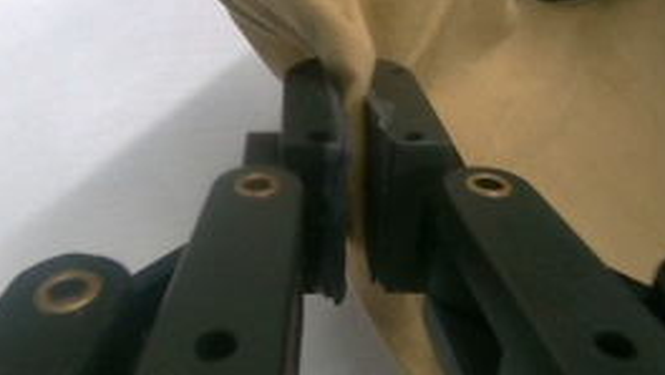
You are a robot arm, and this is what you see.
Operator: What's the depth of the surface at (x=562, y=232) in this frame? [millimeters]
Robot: It's 69 mm away.
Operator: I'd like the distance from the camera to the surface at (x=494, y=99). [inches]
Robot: Approximately 5.5 in.
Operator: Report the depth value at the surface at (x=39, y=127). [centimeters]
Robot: It's 18.2 cm away.
